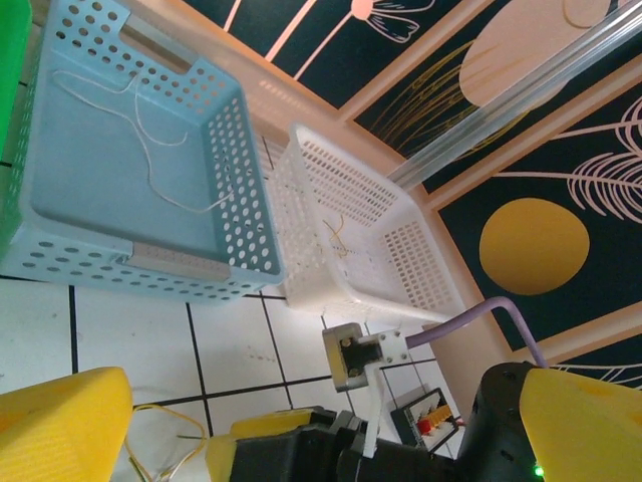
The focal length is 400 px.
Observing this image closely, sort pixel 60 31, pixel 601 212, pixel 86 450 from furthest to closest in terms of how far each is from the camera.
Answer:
pixel 601 212 > pixel 60 31 > pixel 86 450

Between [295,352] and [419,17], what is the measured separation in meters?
0.483

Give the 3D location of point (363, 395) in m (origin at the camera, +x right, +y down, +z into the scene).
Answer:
(0.056, 0.192, 0.501)

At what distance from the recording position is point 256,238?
398mm

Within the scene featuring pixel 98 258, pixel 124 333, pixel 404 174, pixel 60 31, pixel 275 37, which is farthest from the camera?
pixel 404 174

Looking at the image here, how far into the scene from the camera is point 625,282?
24.35 inches

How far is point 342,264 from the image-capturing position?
2.055ft

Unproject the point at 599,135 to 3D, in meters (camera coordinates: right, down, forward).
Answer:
(0.479, -0.185, 0.671)

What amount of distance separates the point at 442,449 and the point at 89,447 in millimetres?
600

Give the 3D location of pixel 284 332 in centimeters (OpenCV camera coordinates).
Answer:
(-4.0, 10.2, 45.2)

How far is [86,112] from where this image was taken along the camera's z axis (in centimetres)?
39.5

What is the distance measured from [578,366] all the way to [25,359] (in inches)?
28.79

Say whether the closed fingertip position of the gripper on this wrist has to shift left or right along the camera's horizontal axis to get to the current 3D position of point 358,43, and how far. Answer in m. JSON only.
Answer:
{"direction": "right", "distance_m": 0.055}

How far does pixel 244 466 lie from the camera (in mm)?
225

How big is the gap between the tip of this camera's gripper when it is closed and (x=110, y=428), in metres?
0.048

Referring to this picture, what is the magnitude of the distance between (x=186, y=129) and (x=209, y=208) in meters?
0.123

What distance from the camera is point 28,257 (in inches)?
10.04

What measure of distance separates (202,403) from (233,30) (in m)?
0.425

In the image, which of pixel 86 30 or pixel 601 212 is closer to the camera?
pixel 86 30

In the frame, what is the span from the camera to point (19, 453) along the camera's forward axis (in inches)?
2.42

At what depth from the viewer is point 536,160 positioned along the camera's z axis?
730 millimetres

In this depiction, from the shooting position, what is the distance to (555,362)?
0.659 meters

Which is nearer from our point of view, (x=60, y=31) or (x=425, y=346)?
(x=60, y=31)

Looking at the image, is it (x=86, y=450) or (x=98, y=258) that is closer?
(x=86, y=450)

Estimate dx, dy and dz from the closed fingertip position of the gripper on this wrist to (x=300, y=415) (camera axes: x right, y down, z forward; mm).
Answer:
(-15, 89, 189)

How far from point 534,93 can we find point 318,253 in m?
0.583

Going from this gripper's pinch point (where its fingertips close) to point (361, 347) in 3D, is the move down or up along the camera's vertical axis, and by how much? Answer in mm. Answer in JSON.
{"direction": "down", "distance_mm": 30}
